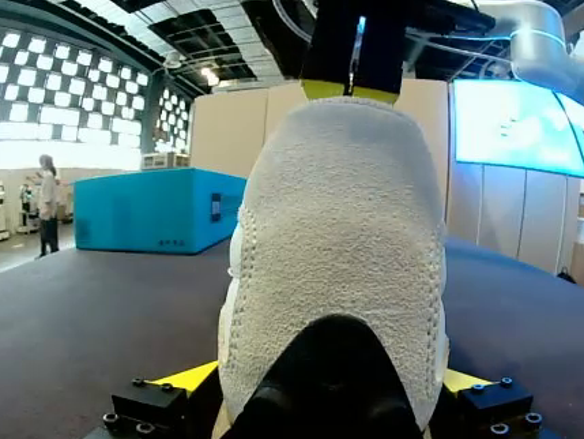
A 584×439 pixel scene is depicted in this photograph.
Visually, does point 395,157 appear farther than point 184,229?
No

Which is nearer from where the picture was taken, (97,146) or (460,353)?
(460,353)

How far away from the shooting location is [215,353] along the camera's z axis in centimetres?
16.9

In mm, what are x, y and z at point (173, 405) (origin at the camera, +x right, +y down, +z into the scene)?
(-37, 52, 66)

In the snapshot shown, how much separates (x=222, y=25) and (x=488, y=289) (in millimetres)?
5331

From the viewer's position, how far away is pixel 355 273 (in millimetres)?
78

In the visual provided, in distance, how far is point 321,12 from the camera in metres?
0.11

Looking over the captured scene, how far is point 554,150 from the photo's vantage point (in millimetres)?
1222

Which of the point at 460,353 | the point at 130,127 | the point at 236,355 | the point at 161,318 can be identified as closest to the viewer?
the point at 236,355

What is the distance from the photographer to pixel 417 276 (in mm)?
78

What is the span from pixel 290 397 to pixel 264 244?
0.04m

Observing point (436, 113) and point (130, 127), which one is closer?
point (436, 113)

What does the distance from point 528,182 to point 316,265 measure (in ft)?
9.04

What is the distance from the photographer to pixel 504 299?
0.26m

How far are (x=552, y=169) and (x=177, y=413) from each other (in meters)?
2.07

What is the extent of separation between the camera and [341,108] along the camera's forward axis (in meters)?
0.10

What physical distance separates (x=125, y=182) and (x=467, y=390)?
538 millimetres

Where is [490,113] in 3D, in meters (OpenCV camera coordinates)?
(1.353, -0.803, 1.581)

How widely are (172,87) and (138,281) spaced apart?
7240mm

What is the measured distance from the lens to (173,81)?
609.1cm

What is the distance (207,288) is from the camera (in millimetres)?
300

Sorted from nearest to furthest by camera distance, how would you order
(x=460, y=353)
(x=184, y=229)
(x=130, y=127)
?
(x=460, y=353), (x=184, y=229), (x=130, y=127)

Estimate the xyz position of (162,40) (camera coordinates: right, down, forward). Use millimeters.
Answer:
(-2542, -3484, 4341)
